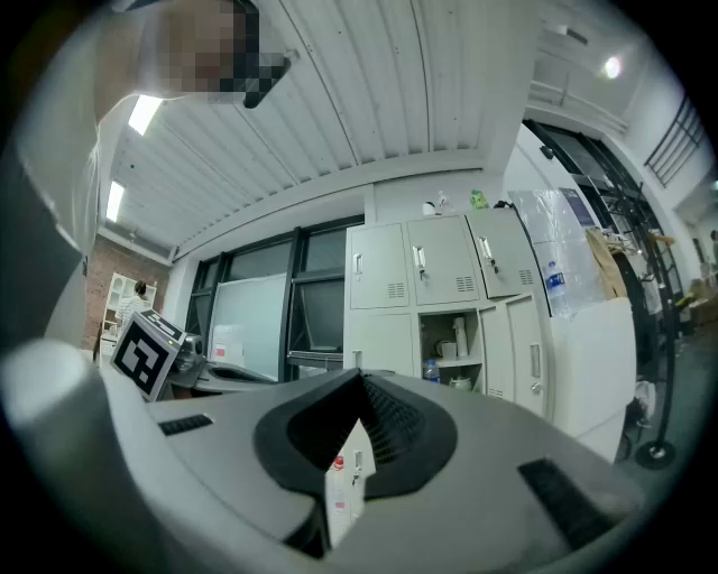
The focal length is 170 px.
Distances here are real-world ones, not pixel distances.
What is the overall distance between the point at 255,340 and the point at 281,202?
64.71 inches

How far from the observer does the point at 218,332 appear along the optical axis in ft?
3.781

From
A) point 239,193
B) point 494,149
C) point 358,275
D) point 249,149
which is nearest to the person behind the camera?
point 358,275

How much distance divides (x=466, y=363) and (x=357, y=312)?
20.04 inches

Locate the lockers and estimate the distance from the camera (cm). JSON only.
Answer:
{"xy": [449, 293], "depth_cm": 63.9}

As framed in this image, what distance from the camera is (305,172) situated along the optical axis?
1550 mm

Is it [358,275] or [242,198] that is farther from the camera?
[242,198]

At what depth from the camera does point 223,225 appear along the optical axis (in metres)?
2.082

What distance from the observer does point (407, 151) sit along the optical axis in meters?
1.312

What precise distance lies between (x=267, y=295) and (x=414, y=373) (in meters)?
1.867

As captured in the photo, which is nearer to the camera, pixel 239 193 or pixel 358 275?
pixel 358 275

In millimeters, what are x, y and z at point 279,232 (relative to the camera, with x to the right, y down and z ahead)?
(-1068, -708, 2087)

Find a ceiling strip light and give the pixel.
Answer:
(145, 113)

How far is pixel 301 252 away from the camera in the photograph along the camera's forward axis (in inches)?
77.30

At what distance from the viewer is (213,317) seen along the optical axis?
217.0cm

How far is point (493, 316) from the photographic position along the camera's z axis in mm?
512

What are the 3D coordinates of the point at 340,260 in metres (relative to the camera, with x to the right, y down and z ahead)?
(-0.210, -0.271, 1.817)

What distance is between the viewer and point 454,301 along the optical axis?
624 millimetres

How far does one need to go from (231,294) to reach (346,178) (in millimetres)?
2206
